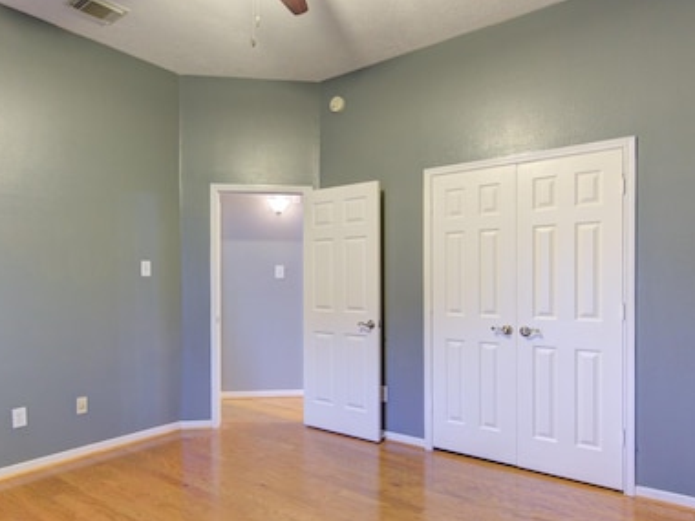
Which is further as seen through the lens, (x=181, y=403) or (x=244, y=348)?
(x=244, y=348)

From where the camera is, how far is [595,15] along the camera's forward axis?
124 inches

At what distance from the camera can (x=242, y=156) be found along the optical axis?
4254 mm

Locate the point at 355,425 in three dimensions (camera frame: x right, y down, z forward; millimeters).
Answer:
(59, 1310, 3890)

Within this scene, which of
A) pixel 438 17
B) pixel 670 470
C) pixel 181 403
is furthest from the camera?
pixel 181 403

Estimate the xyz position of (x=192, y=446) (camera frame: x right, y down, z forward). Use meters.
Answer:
(-1.16, 1.39, 3.60)

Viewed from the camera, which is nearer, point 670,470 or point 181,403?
point 670,470

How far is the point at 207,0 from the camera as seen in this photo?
10.3 feet

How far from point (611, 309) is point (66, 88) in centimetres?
379

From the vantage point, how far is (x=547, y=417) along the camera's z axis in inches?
124

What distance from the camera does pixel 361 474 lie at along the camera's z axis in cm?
312

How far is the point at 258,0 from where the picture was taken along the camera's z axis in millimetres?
3144

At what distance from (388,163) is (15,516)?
10.8ft

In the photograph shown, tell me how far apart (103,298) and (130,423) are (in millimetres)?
975

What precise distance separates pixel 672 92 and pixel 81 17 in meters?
3.57

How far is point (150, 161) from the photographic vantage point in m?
3.98

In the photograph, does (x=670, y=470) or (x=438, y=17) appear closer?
(x=670, y=470)

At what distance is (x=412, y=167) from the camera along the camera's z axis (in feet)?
12.6

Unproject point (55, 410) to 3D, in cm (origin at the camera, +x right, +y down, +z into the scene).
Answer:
(-198, 102, 325)

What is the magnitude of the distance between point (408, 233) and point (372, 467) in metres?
1.71

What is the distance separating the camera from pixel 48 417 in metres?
3.21

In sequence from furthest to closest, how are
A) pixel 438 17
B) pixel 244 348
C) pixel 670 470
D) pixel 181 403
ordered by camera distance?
pixel 244 348 > pixel 181 403 > pixel 438 17 > pixel 670 470

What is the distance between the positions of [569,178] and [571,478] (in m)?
1.83
